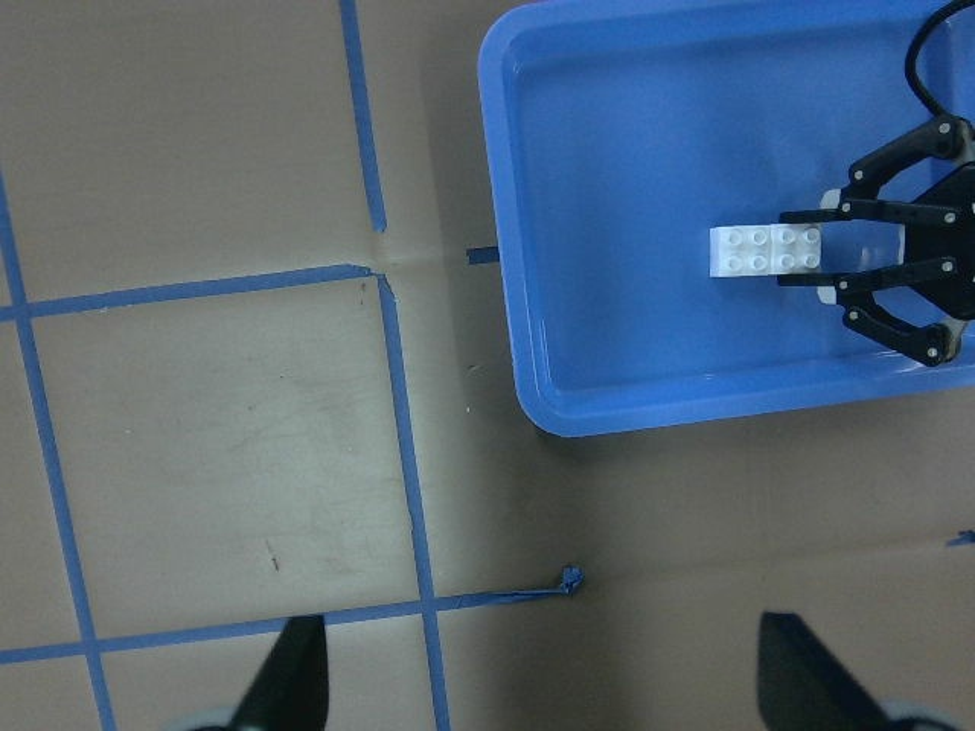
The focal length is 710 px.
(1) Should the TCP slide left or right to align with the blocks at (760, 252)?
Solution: right
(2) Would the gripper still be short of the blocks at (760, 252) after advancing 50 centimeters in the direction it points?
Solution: No
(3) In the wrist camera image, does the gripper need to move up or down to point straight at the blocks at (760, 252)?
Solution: up
